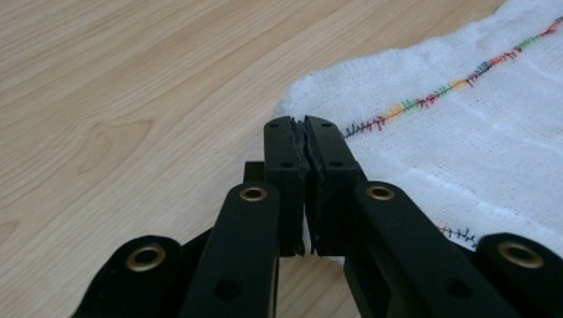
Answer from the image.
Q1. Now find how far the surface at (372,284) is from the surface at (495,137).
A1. Around 10.0 centimeters.

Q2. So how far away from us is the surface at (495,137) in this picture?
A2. 13.3 centimeters or so.

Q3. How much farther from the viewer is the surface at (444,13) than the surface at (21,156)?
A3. The gap is 4.3 centimeters.

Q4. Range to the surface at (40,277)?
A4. Roughly 11.7 centimeters from the viewpoint.

